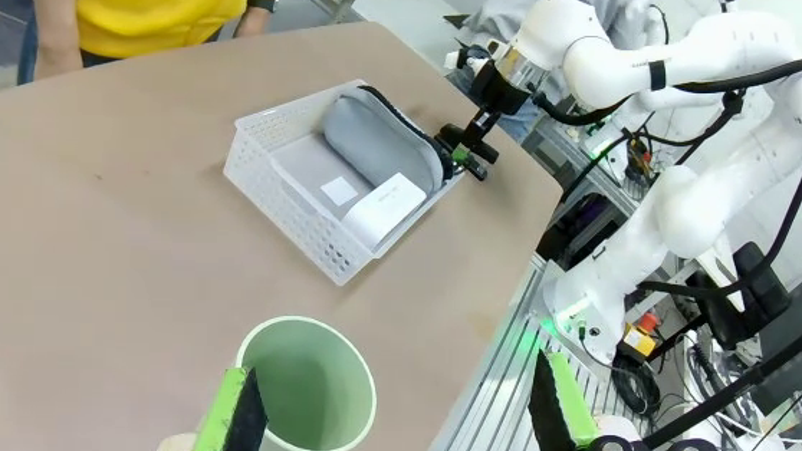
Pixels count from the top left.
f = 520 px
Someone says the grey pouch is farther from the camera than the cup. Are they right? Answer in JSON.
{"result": "yes"}

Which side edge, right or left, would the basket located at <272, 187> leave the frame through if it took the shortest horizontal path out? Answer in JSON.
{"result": "left"}

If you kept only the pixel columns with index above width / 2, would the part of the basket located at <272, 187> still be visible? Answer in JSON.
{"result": "no"}

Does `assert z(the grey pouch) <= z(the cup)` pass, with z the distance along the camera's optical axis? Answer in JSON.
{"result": "no"}

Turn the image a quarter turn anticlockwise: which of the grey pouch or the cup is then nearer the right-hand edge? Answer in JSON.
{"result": "the cup"}

